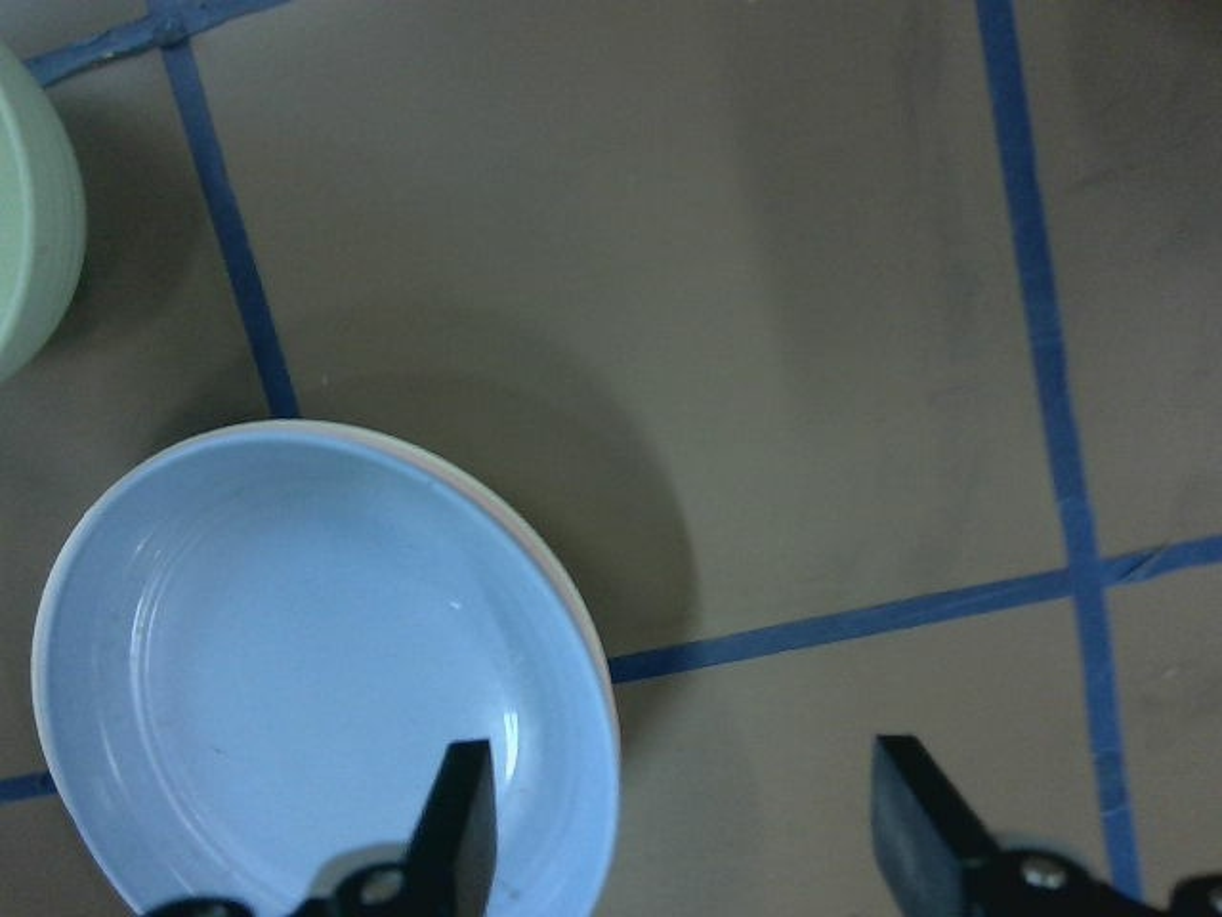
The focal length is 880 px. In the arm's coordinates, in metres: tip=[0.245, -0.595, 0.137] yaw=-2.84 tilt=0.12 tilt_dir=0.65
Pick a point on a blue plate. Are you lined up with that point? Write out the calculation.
Blue plate: at (294, 606)
Going straight down, the gripper lands at: (698, 578)
Gap right in the picture ≈ -0.138 m
Gap up in the picture ≈ -0.009 m
Picture right, in the arm's axes = (cos(yaw), sin(yaw)) = (cos(-2.84), sin(-2.84)) = (-0.955, -0.297)
Picture up, in the arm's axes = (-sin(yaw), cos(yaw)) = (0.297, -0.955)
Move = gap right × picture right + gap up × picture up = -0.138 × (-0.955, -0.297) + (-0.009) × (0.297, -0.955) = (0.129, 0.050) m
Goal = tip + move = (0.245, -0.595) + (0.129, 0.050) = (0.374, -0.545) m
Length of the move = √(0.129² + 0.050²) = 0.138 m
Lined up (within 0.02 m)? 0.138 ≥ 0.02, so no
